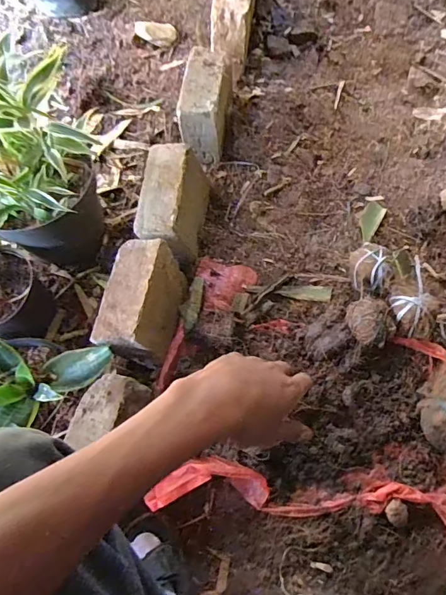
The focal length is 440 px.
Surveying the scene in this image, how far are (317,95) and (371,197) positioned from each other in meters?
0.298

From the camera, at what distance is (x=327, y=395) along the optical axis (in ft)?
2.302

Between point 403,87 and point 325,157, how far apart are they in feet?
0.915

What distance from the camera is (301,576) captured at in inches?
24.04

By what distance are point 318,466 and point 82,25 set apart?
118.2cm

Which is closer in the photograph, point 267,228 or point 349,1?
point 267,228

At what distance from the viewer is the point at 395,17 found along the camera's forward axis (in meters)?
1.103

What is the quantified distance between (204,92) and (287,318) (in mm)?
453

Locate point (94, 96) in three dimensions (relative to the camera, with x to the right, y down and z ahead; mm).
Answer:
(-292, -458, 1051)

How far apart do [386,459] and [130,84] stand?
0.998 m

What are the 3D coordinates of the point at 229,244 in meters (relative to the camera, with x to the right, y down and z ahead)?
(0.014, -0.102, 0.859)

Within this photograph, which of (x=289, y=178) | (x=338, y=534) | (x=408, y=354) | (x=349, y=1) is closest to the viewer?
(x=338, y=534)

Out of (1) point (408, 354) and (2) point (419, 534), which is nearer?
(2) point (419, 534)

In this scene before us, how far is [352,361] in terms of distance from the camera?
0.724 meters

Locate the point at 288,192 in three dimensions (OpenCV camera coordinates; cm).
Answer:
(13.9, -21.9, 92.2)

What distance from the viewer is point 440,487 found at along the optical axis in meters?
0.653

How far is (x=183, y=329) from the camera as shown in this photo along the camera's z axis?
767mm

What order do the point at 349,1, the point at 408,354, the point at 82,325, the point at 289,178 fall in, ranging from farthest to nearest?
the point at 349,1
the point at 289,178
the point at 82,325
the point at 408,354

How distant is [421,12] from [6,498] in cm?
134.7

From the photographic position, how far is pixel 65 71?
1087mm

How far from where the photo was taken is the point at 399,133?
97.7 centimetres

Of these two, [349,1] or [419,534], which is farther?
[349,1]

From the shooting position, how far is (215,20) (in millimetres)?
940
